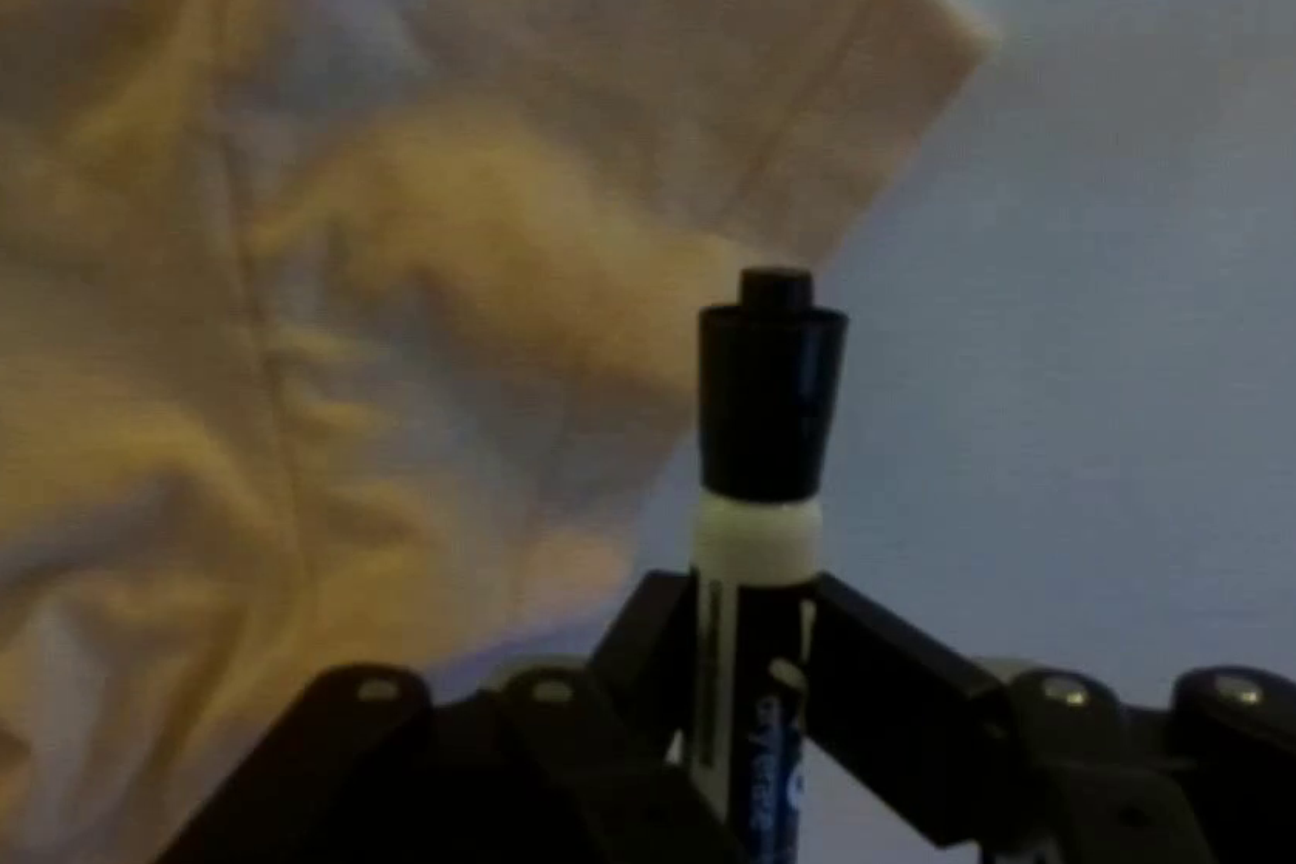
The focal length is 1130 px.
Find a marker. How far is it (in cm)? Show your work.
Pixel: (769, 337)
Endpoints: (693, 567), (815, 578)
Size in the image = √((815 - 693)² + (578 - 567)²) = 122 px
Physical size ≈ 1.6 cm
Distance from the camera = focal length · physical size / size in the image = 1130 · 1.6 / 122 = 14.8 cm
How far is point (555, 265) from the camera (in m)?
0.214
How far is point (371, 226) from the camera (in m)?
0.220
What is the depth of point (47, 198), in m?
0.231
